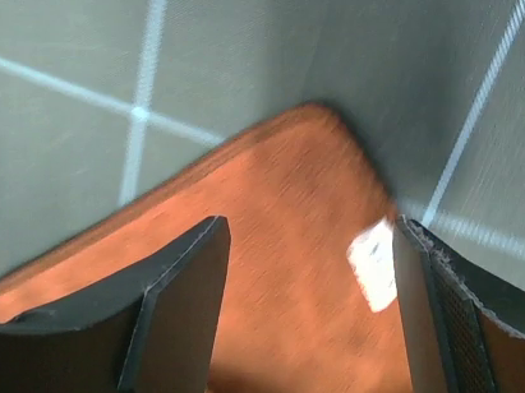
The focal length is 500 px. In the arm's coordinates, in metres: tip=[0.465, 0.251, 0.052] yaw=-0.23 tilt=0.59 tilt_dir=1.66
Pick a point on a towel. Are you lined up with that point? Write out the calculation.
Towel: at (277, 220)
Spot straight below the gripper: (325, 195)
Error right in the picture ≈ -0.018 m
Error up in the picture ≈ -0.012 m
Picture right, in the arm's axes = (cos(yaw), sin(yaw)) = (cos(-0.23), sin(-0.23)) = (0.974, -0.228)
Picture up, in the arm's axes = (-sin(yaw), cos(yaw)) = (0.228, 0.974)
Move = error right × picture right + error up × picture up = -0.018 × (0.974, -0.228) + (-0.012) × (0.228, 0.974) = (-0.020, -0.008) m
Target = tip + move = (0.465, 0.251) + (-0.020, -0.008) = (0.445, 0.243) m
Length of the move = √((-0.020)² + (-0.008)²) = 0.022 m
Lined up (within 0.02 m)? 0.022 ≥ 0.02, so no
